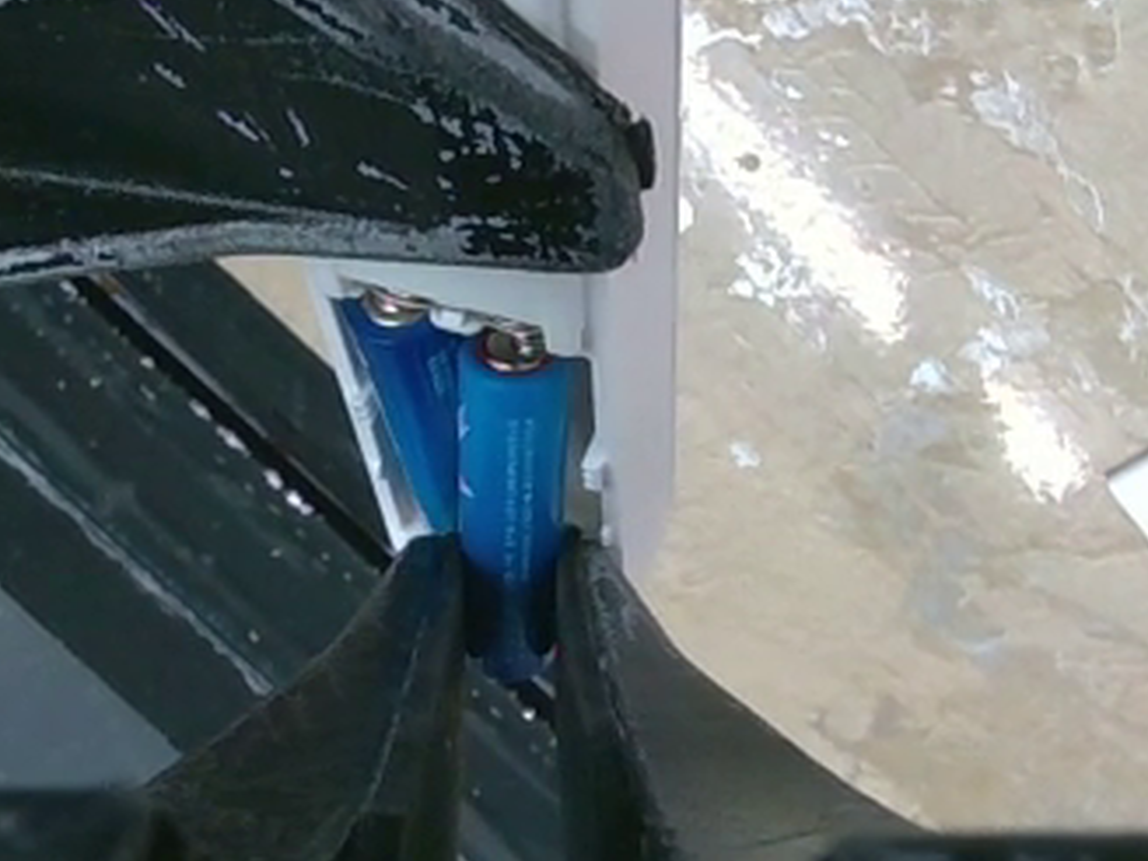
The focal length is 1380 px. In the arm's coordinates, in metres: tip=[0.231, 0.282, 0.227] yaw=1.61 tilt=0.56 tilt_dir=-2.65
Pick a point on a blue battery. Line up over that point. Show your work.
Blue battery: at (516, 393)
Where the gripper would land: (511, 564)
Gap right in the image ~ 0.005 m
Gap up in the image ~ 0.027 m
Image right, in the arm's axes = (cos(yaw), sin(yaw)) = (cos(1.61), sin(1.61)) = (-0.039, 0.999)
Image up, in the arm's axes = (-sin(yaw), cos(yaw)) = (-0.999, -0.039)
Move = gap right * image right + gap up * image up = 0.005 * (-0.039, 0.999) + 0.027 * (-0.999, -0.039) = (-0.027, 0.004) m
New position = tip + move = (0.231, 0.282) + (-0.027, 0.004) = (0.204, 0.286) m
Length of the move = sqrt((-0.027)**2 + 0.004**2) = 0.027 m
Lined up before moving (within 0.02 m)? 0.027 >= 0.02, so no
